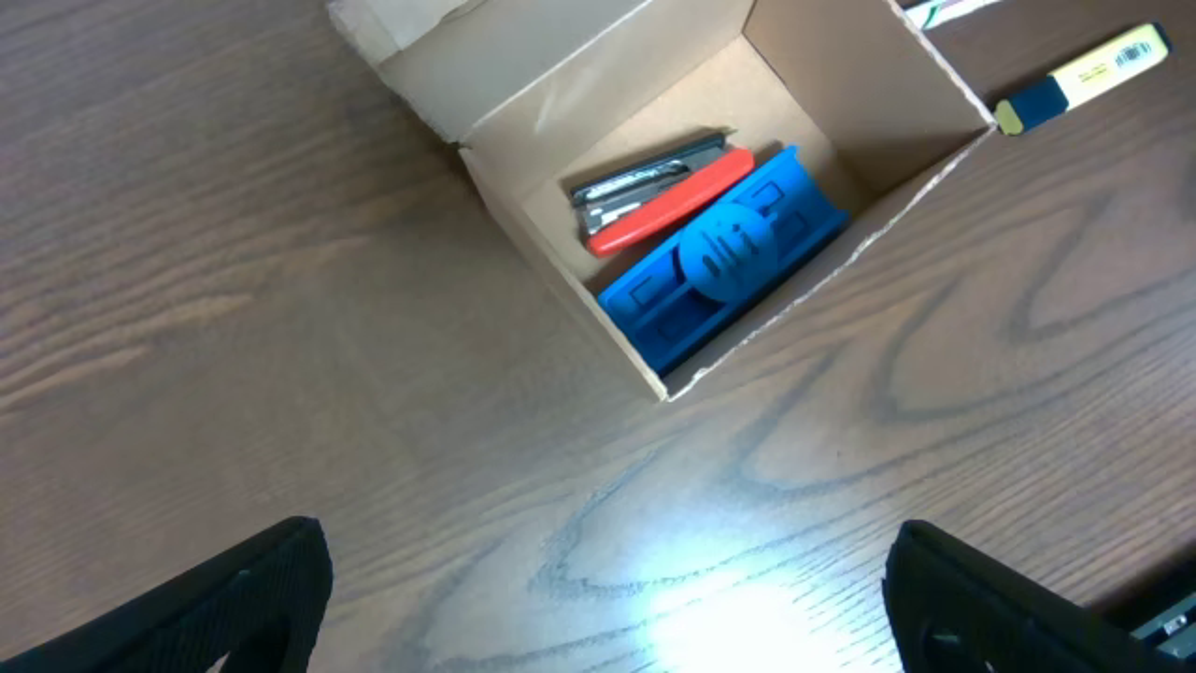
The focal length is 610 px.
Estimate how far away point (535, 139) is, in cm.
29.4
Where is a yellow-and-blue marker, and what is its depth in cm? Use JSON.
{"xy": [1135, 53], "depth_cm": 35.9}
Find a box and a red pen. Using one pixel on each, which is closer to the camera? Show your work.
Box: at (563, 85), depth ≈ 26.7 cm
Red pen: at (716, 178), depth ≈ 33.2 cm
Depths: 26.7 < 33.2
Closer to the camera: box
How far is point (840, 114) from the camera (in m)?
0.337
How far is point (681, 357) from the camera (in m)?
0.323
